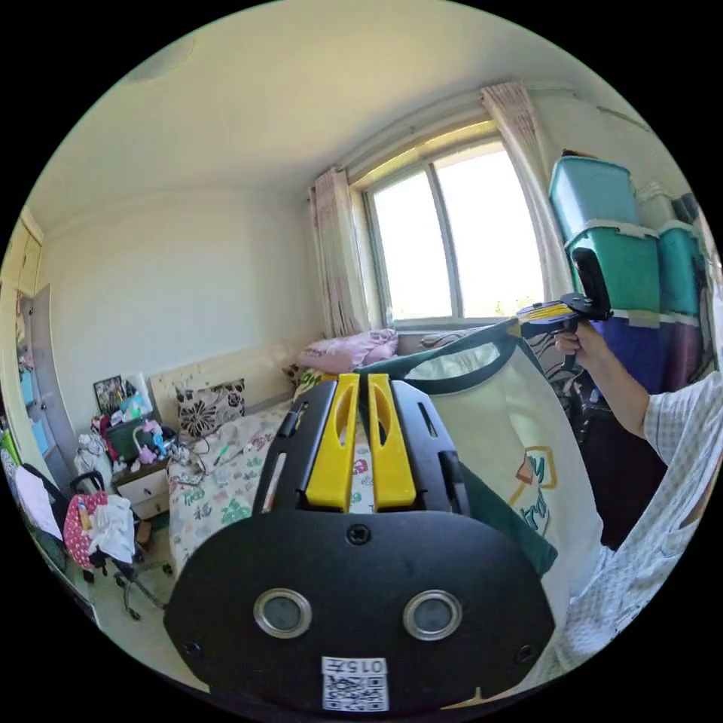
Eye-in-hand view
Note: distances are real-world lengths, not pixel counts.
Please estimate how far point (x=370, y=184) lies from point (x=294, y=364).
2609 millimetres
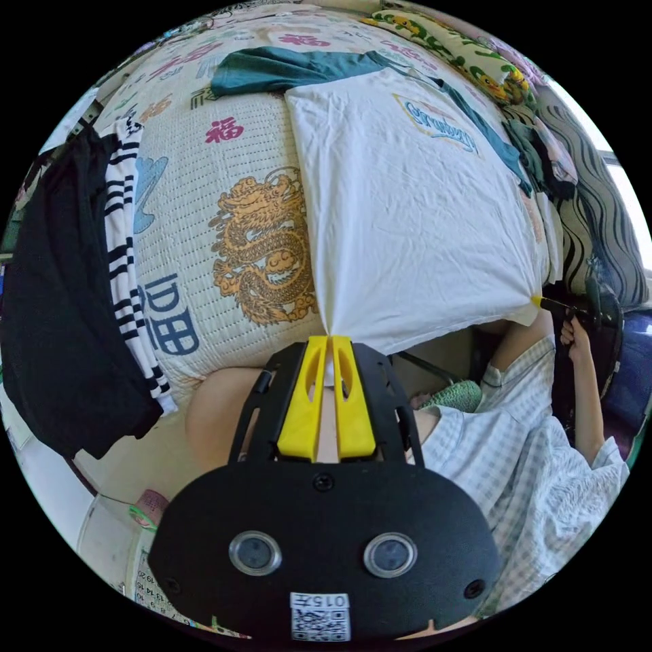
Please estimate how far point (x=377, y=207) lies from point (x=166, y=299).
308 millimetres
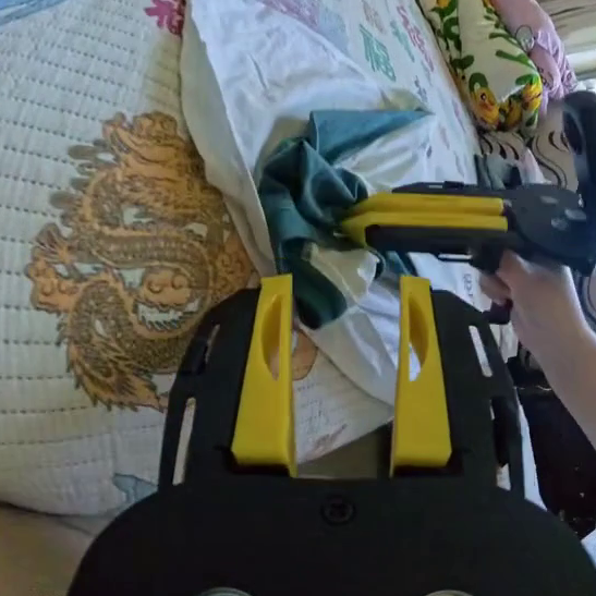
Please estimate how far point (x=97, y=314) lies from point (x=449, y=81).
1518 millimetres
